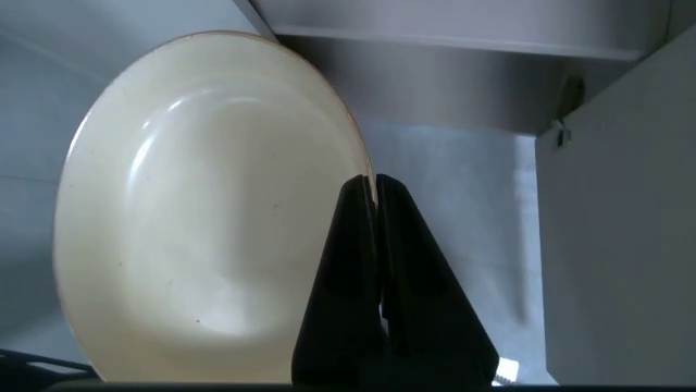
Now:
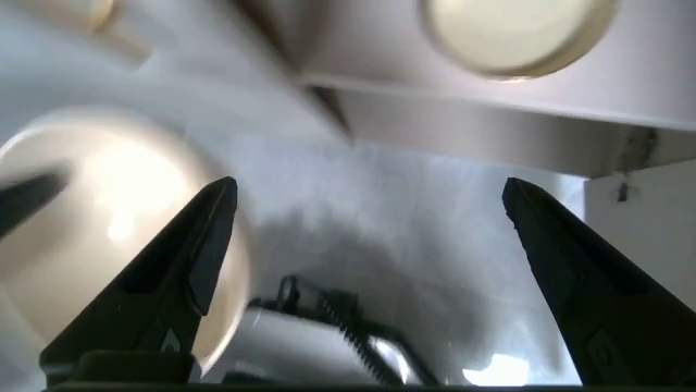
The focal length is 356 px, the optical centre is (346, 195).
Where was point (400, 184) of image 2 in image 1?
[375, 156]
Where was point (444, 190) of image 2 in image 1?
[414, 160]
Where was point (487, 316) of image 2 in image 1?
[458, 275]
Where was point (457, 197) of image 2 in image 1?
[427, 166]
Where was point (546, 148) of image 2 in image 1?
[499, 111]
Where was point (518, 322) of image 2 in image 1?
[486, 279]
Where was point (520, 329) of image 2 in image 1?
[488, 285]
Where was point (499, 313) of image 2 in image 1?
[469, 271]
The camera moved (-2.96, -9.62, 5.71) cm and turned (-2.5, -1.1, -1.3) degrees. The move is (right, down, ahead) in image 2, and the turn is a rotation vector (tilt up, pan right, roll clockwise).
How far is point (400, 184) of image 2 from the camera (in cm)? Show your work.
In image 1: (375, 156)
Lens distortion: small
Without the rotation = (375, 156) rotated by (2.5, 1.1, 1.3) degrees = (383, 141)
Disparity in y = 141 - 184 = -43 px
Pixels from centre = 141 - 195 = -54 px
Depth = (focal length * move down - pixels from centre * move ahead) / disparity = (356 * (-9.62) - (-54) * 5.71) / (-43) = (-3424.72 - (-308.34)) / (-43) = -3116.38 / (-43) = 72.5 cm
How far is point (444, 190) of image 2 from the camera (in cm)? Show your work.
In image 1: (414, 160)
Lens distortion: small
Without the rotation = (414, 160) rotated by (2.5, 1.1, 1.3) degrees = (422, 146)
Disparity in y = 146 - 190 = -44 px
Pixels from centre = 146 - 195 = -49 px
Depth = (focal length * move down - pixels from centre * move ahead) / disparity = (356 * (-9.62) - (-49) * 5.71) / (-44) = (-3424.72 - (-279.79)) / (-44) = -3144.93 / (-44) = 71.5 cm
